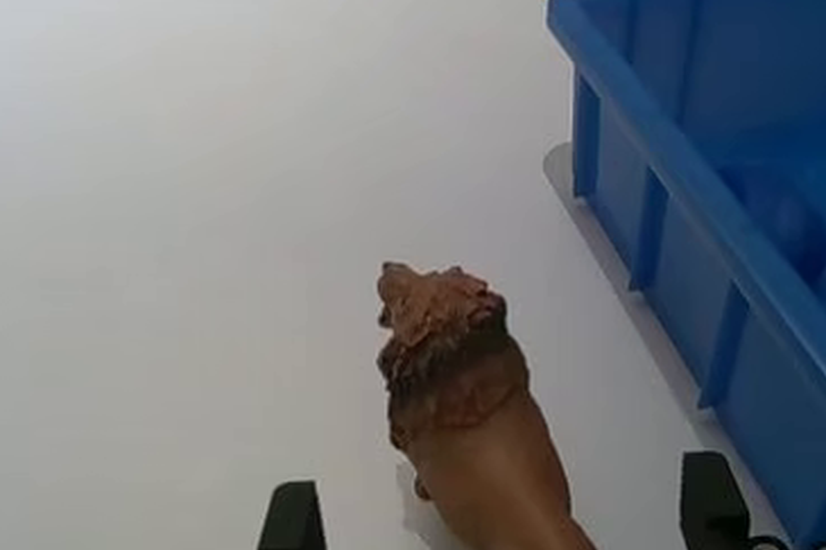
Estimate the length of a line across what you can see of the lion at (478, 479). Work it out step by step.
Real size ≈ 2.8 cm
Endpoints: (424, 500), (555, 450)
Size in pixels = √((555 − 424)² + (500 − 450)²) = 140 px
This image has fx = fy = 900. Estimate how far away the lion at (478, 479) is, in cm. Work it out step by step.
Distance = focal length × real size / size in pixels = 900 × 2.8 / 140 = 18.0 cm
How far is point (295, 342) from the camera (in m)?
0.268
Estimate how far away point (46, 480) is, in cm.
23.2
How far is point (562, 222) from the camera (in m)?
0.307
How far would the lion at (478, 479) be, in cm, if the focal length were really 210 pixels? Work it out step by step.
Distance = focal length × real size / size in pixels = 210 × 2.8 / 140 = 4.2 cm
